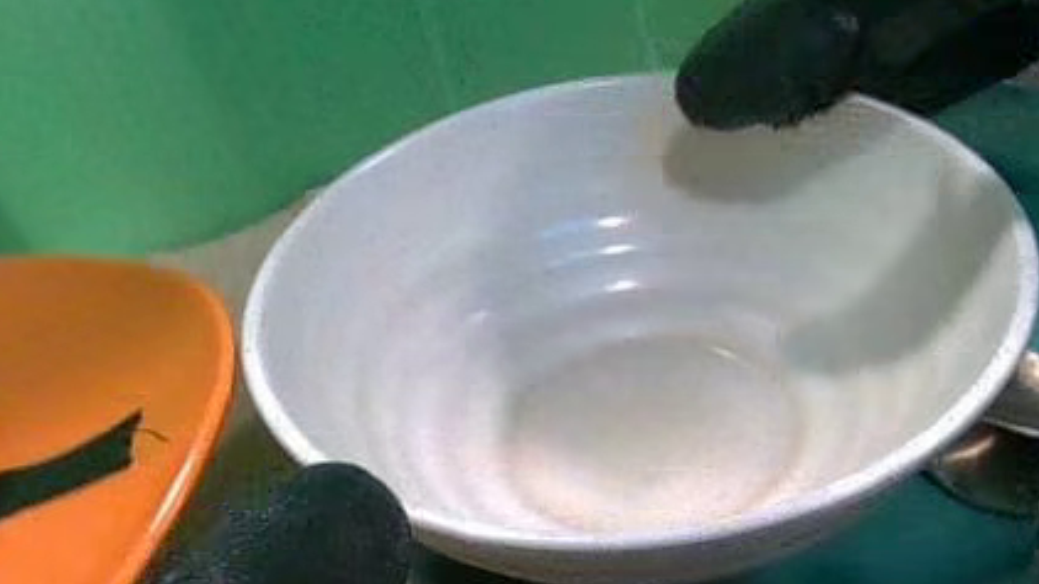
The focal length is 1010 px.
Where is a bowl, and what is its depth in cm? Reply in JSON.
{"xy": [631, 346], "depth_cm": 25.4}
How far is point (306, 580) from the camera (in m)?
0.078
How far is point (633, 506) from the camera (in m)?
0.222
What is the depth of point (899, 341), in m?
0.214
